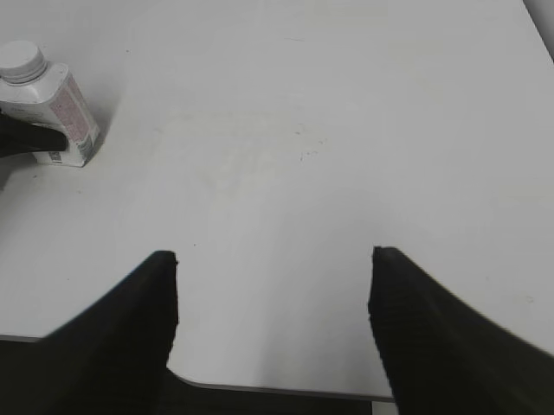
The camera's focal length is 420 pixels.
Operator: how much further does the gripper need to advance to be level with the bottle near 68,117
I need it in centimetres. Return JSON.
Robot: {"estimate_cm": 30.4}
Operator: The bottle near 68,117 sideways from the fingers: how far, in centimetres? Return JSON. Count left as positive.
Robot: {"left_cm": 19.0}
